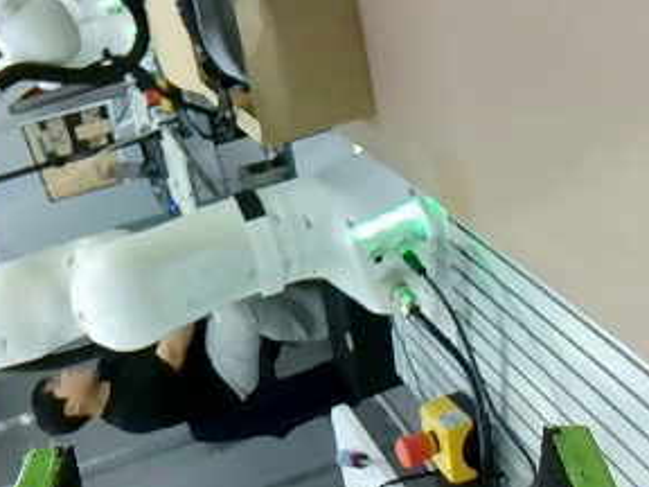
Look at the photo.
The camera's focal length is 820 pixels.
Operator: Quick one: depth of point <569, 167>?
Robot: 0.361m
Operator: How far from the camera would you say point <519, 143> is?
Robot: 0.397m
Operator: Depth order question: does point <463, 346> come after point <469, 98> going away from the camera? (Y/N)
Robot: Y
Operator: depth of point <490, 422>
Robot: 0.911m
